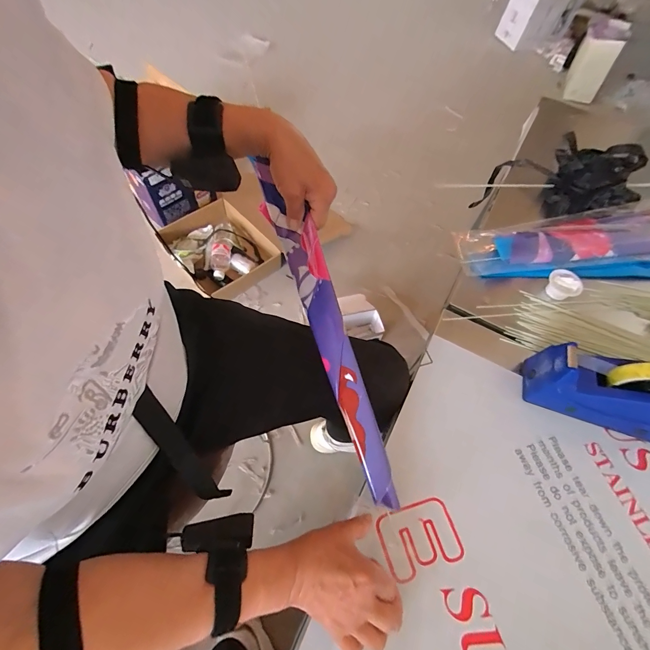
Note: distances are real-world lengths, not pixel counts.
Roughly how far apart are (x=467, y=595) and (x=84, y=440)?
0.42 meters

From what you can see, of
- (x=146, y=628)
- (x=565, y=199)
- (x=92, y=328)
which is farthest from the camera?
(x=565, y=199)

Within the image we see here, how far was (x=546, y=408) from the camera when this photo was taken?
0.48 m

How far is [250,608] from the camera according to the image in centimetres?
29.0

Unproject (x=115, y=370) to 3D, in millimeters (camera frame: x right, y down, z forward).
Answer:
(-137, 30, 216)

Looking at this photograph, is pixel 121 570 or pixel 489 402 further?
pixel 489 402

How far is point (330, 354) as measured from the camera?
1.341 feet

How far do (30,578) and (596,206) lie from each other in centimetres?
95.0

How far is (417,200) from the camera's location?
47.95 inches

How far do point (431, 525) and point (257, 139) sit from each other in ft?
1.62

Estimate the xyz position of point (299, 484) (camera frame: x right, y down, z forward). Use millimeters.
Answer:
(-64, 392, 817)

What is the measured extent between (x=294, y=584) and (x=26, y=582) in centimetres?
20.7

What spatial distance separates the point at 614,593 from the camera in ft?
1.25

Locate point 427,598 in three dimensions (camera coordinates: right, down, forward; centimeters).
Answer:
(11.5, 30.5, 37.0)

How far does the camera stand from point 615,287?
598mm

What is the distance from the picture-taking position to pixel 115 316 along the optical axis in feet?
0.70

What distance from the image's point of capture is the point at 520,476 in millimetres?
439

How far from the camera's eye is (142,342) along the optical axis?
23.8cm

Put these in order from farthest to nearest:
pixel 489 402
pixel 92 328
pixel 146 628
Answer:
pixel 489 402 > pixel 146 628 > pixel 92 328

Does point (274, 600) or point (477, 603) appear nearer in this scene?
point (274, 600)

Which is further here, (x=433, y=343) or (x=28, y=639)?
(x=433, y=343)

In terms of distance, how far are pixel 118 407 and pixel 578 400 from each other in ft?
1.70

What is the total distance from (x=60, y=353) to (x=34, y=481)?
67 mm
